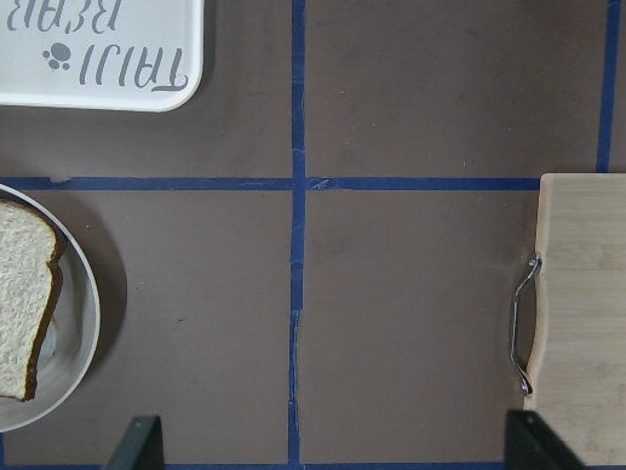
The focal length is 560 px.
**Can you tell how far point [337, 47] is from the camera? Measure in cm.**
41.7 centimetres

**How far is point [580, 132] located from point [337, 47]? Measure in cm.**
19.9 centimetres

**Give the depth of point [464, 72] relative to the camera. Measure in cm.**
42.5 centimetres

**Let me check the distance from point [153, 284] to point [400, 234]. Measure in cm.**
19.9 centimetres

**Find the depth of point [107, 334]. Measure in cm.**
44.7 centimetres

